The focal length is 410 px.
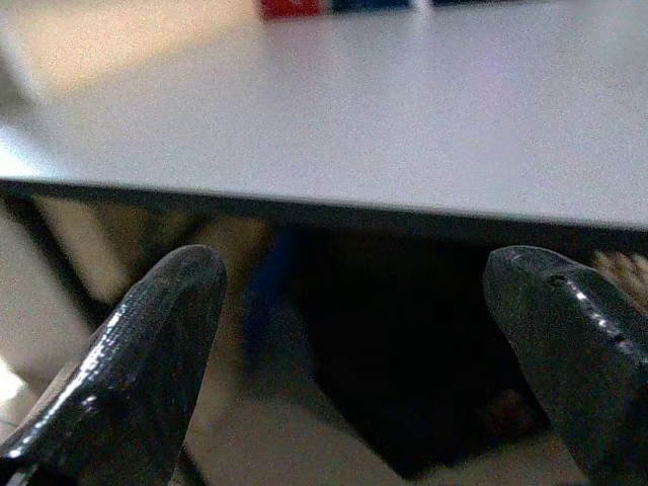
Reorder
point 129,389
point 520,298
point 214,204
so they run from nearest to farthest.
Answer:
point 129,389
point 520,298
point 214,204

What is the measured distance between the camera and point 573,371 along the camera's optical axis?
7.2cm

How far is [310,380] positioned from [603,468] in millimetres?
935

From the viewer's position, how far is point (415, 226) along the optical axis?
0.697 feet

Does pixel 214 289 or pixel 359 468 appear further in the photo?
pixel 359 468

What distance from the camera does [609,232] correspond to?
18.2 cm

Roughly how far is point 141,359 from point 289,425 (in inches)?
35.21

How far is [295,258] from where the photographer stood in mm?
838

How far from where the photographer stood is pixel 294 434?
85.4cm

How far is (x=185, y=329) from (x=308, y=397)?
0.91 metres

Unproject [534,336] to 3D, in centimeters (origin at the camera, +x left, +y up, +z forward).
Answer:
(-4.2, -2.0, 8.3)

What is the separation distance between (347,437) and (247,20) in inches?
35.49

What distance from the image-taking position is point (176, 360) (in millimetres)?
69

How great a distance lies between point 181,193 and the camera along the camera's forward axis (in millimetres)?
257

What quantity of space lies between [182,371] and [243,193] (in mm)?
177

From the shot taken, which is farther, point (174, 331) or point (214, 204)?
point (214, 204)

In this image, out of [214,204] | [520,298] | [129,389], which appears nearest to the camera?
[129,389]

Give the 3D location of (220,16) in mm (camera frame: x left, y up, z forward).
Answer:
(209, 445, 817)

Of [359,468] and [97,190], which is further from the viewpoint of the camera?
[359,468]

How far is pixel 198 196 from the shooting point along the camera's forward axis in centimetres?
25.3

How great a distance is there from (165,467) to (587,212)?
19.9cm

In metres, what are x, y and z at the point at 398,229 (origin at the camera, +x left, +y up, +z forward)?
(-0.039, 0.005, 0.217)

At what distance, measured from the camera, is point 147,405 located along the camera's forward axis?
6.0 cm
